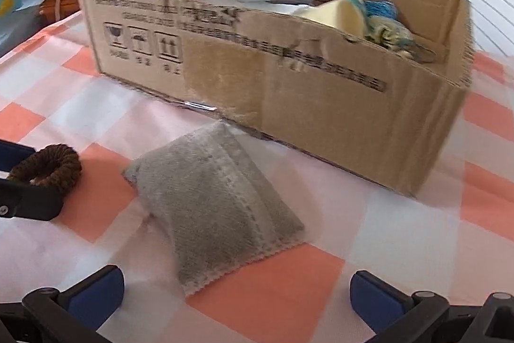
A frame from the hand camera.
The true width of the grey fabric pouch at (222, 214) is 5.4 cm.
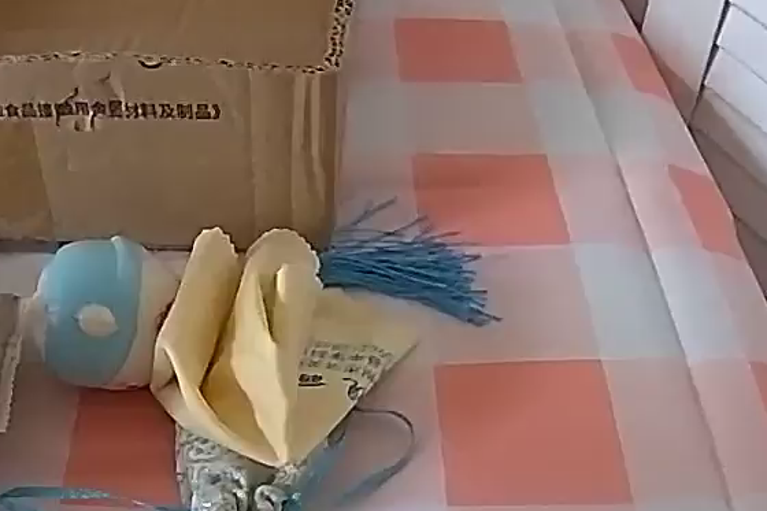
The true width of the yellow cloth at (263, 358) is 6.1 cm.
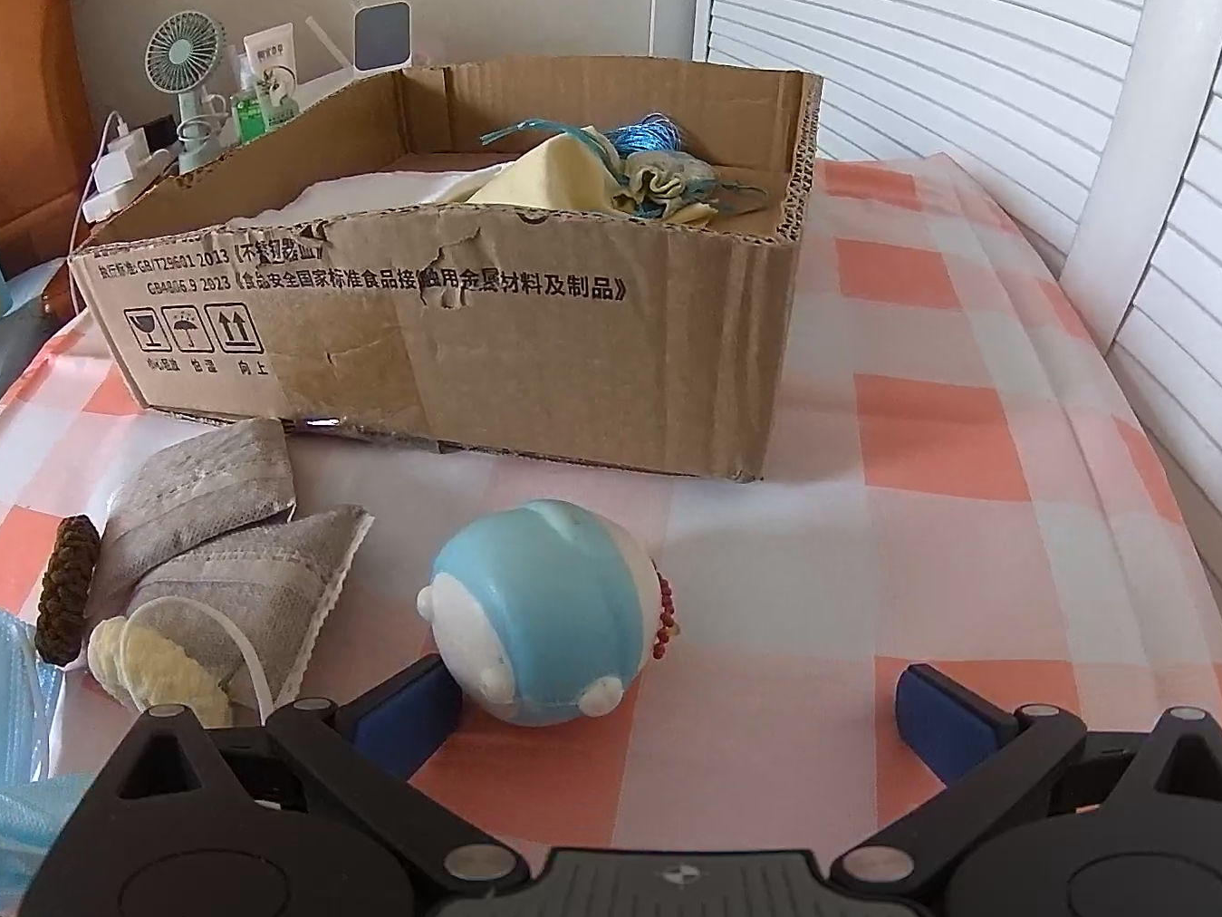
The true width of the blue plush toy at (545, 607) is 4.2 cm.
